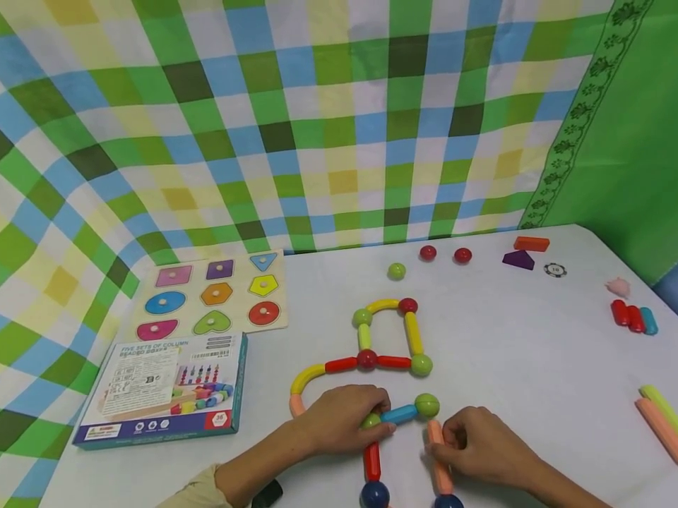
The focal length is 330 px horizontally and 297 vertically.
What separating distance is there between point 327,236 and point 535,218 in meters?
0.471

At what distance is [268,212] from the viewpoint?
667 mm

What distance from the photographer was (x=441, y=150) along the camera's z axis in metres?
0.573

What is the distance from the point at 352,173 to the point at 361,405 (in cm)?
41.7

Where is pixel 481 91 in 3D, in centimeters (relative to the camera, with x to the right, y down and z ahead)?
(21.7, -27.4, 50.3)

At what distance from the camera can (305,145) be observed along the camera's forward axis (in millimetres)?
564

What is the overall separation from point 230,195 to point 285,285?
8.74 inches

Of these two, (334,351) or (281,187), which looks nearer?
(334,351)

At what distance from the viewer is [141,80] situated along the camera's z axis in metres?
0.461

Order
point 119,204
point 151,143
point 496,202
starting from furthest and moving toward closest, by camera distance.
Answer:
point 496,202 > point 119,204 > point 151,143

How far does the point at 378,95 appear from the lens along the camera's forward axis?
1.617ft

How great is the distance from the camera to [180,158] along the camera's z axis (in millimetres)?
564

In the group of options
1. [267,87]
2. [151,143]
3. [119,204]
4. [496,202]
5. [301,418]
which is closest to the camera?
[301,418]

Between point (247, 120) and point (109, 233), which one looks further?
point (109, 233)

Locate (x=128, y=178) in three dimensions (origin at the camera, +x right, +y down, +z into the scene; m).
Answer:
(-0.373, -0.149, 0.588)

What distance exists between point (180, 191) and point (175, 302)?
9.68 inches

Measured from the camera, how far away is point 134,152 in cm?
55.4

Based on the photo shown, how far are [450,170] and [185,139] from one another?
0.458 metres

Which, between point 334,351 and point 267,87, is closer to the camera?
point 267,87

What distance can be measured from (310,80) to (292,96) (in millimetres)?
38

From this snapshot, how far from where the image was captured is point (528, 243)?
703mm

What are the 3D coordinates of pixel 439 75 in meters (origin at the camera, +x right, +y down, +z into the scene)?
(0.144, -0.283, 0.472)

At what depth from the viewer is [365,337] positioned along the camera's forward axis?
565 mm
